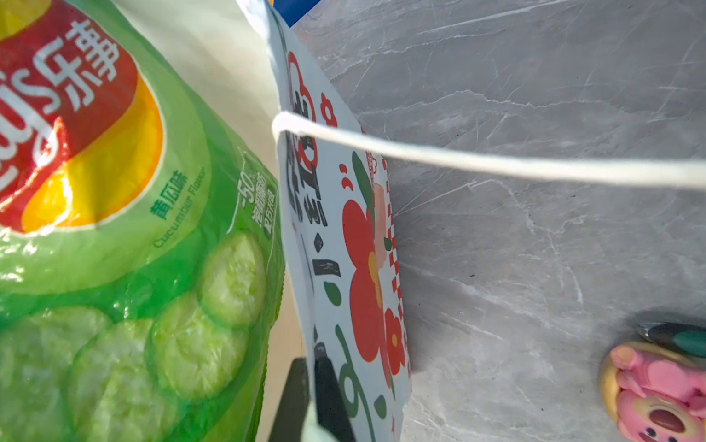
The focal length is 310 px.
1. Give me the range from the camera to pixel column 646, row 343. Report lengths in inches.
Looks like 10.0 in.
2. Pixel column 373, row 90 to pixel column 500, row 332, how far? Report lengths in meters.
It's about 0.304 m.
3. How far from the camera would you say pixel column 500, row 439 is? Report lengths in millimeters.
Roughly 286 mm.
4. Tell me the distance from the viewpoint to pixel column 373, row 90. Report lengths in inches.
Roughly 16.7 in from the viewpoint.
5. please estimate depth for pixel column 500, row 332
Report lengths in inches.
Looks like 11.9 in.
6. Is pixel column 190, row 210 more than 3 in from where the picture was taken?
yes
